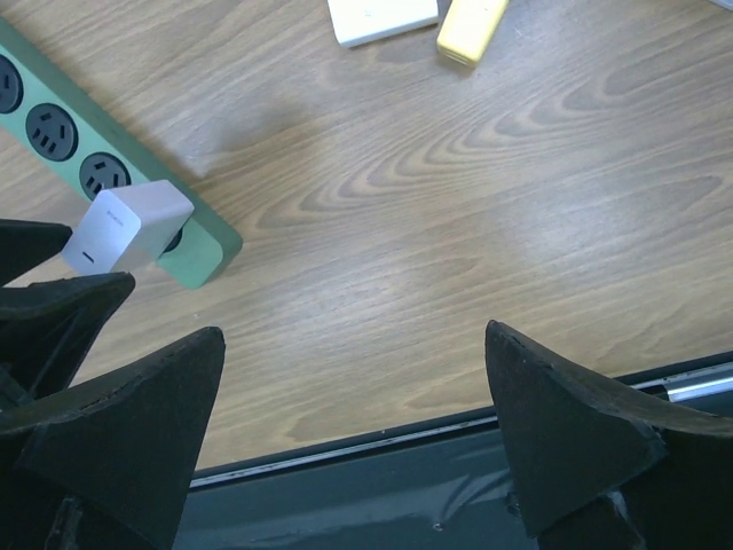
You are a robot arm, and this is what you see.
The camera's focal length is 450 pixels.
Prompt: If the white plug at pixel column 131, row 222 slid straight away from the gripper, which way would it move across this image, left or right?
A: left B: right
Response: A

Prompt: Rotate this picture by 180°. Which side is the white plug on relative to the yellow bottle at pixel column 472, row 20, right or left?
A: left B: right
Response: B

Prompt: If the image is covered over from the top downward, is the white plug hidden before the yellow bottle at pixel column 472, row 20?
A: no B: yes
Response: A

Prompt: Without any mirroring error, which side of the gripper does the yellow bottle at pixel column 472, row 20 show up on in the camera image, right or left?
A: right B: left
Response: A

